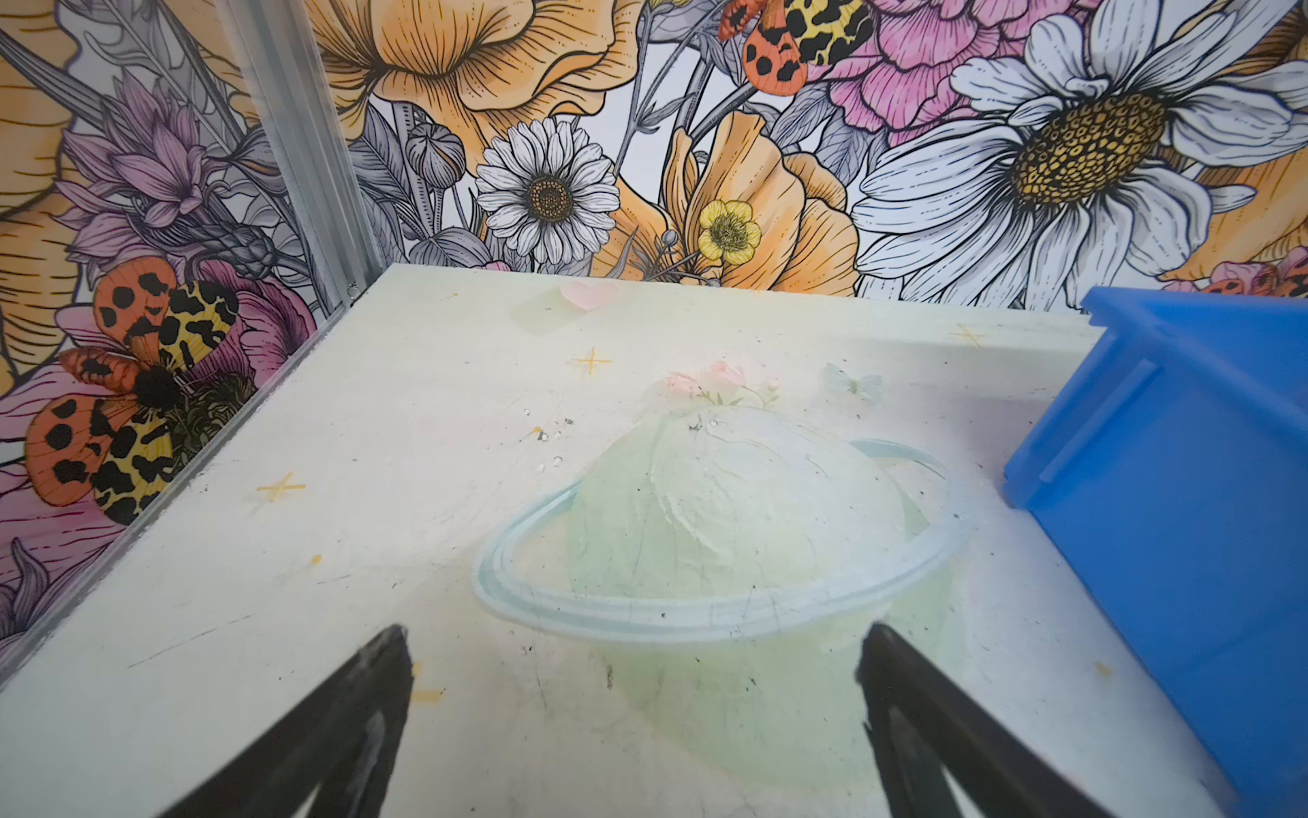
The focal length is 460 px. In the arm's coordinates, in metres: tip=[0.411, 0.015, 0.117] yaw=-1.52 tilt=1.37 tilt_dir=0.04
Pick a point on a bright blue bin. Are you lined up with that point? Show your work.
Bright blue bin: pixel (1155, 472)
Spot straight below the gripper: (619, 806)
Offset right in the image ≈ 0.225 m
Offset up in the image ≈ 0.090 m
Image right, in the arm's axes = (cos(yaw), sin(yaw)) = (cos(-1.52), sin(-1.52)) = (0.051, -0.999)
Image up, in the arm's axes = (-sin(yaw), cos(yaw)) = (0.999, 0.051)
Move = offset right * image right + offset up * image up = 0.225 * (0.051, -0.999) + 0.090 * (0.999, 0.051) = (0.101, -0.220) m
Goal = tip + move = (0.411, 0.015) + (0.101, -0.220) = (0.512, -0.205) m
Distance to move = sqrt(0.101^2 + (-0.220)^2) = 0.242 m
Lined up (within 0.02 m)? 0.242 >= 0.02, so no
